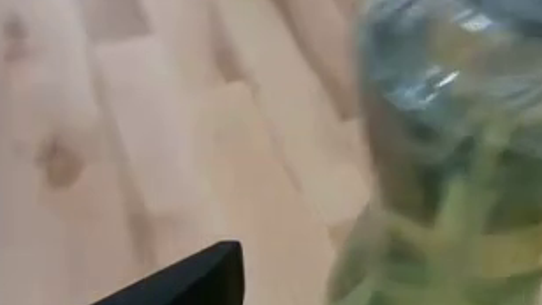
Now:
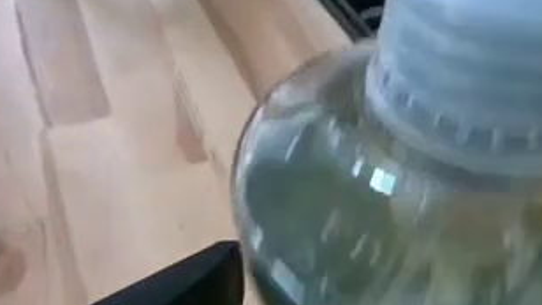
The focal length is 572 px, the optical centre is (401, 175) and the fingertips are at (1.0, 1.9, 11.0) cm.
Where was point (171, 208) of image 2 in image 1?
[211, 122]
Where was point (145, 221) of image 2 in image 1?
[187, 133]
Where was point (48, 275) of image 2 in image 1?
[102, 175]
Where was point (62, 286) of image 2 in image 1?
[116, 185]
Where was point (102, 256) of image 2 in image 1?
[150, 161]
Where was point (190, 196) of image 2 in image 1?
[228, 111]
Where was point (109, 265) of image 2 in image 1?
[157, 169]
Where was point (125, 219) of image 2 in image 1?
[170, 130]
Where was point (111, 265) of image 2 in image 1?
[159, 169]
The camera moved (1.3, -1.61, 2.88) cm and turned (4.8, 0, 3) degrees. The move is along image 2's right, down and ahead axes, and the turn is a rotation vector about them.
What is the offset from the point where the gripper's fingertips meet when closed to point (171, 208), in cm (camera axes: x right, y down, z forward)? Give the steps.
Match in image 1: (211, 122)
Lens distortion: small
Without the rotation = (211, 122) rotated by (-4.8, 0, -3) degrees = (210, 180)
Parallax in x = 210 − 171 = 39 px
Pixels from centre = 210 − 401 = -191 px
Depth = (focal length × move right − pixels from centre × move ahead) ÷ parallax = (572 × 1.3 − (-191) × 2.88) ÷ 39 = (743.6 − (-550.08)) ÷ 39 = 1293.68 ÷ 39 = 33.2 cm
Right of the camera = (x − centre x) × depth ÷ focal length = (171 − 401) × 33.2 ÷ 572 = -13.3 cm
Down from the camera = (y − centre y) × depth ÷ focal length = (208 − 175) × 33.2 ÷ 572 = 1.9 cm
From the fingertips = (right, down, depth) − fingertips = (-13.3, 1.9, 33.2) − (1.0, 1.9, 11.0) = (-14.3, 0.0, 22.2) cm
Would closing now pinch that exact spot? no
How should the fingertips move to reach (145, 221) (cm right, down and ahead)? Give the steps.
Match in image 1: (187, 133)
Lens distortion: small
Without the rotation = (187, 133) rotated by (-4.8, 0, -3) degrees = (187, 192)
Parallax in x = 187 − 145 = 42 px
Pixels from centre = 187 − 401 = -214 px
Depth = (focal length × move right − pixels from centre × move ahead) ÷ parallax = (572 × 1.3 − (-214) × 2.88) ÷ 42 = (743.6 − (-616.32)) ÷ 42 = 1359.92 ÷ 42 = 32.4 cm
Right of the camera = (x − centre x) × depth ÷ focal length = (145 − 401) × 32.4 ÷ 572 = -14.5 cm
Down from the camera = (y − centre y) × depth ÷ focal length = (221 − 175) × 32.4 ÷ 572 = 2.6 cm
From the fingertips = (right, down, depth) − fingertips = (-14.5, 2.6, 32.4) − (1.0, 1.9, 11.0) = (-15.5, 0.7, 21.4) cm
Would closing now pinch that exact spot? no
